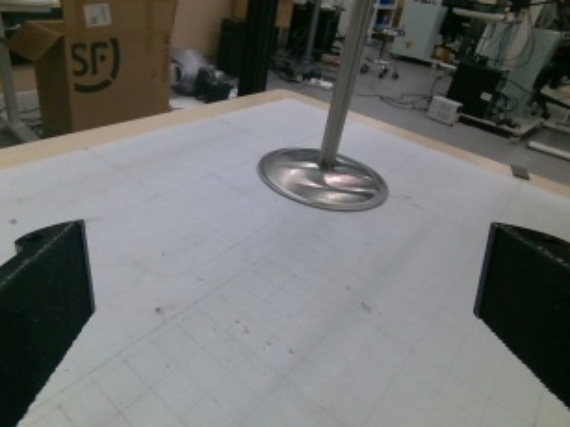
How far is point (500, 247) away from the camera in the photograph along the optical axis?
0.09 meters

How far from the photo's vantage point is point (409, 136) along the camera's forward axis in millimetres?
685

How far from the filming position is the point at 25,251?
0.219ft

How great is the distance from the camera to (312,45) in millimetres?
3783

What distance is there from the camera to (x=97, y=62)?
59.75 inches

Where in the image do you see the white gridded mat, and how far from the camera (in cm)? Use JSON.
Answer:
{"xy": [221, 299], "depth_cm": 27.8}

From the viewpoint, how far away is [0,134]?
1748 millimetres

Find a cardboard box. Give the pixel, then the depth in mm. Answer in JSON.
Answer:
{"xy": [114, 56], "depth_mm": 1568}

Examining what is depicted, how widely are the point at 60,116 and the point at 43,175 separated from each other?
143.2 cm

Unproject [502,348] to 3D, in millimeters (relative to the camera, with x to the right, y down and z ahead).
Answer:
(148, 93, 292)

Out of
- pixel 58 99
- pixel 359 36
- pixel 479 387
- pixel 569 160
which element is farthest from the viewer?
pixel 569 160

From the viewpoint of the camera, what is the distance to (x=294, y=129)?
24.28 inches

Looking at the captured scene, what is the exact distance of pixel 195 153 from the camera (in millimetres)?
481

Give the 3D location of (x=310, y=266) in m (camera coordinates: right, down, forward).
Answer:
(0.020, 0.043, 0.331)

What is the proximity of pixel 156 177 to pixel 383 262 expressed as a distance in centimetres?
23.9

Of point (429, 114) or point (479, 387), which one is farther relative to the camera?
point (429, 114)

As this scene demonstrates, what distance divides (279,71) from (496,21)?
186.3 centimetres

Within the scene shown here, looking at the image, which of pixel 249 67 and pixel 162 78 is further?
pixel 162 78

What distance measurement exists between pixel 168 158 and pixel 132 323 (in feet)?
0.83
